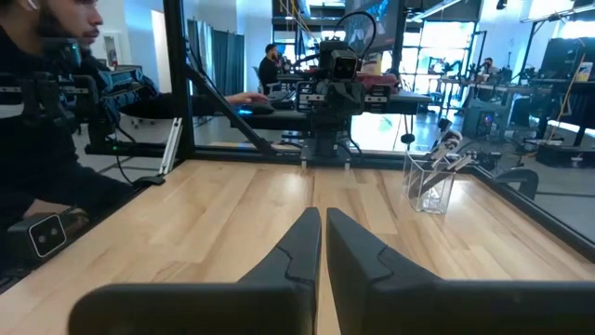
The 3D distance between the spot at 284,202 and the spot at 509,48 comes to 189.9 inches.
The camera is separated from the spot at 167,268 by 14.8 inches.
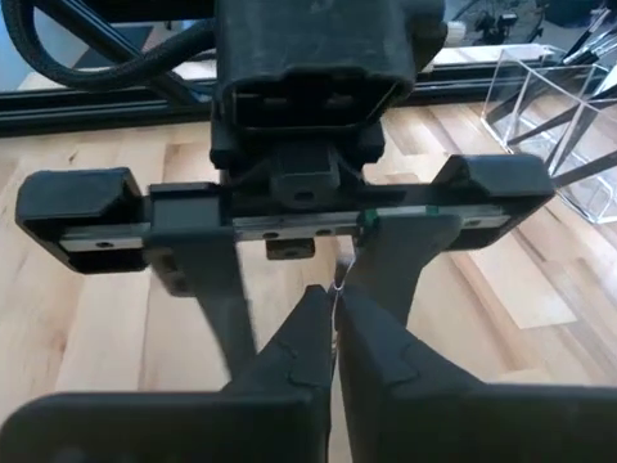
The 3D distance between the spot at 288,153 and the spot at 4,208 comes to 12.5 inches.
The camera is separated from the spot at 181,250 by 5.1 inches.
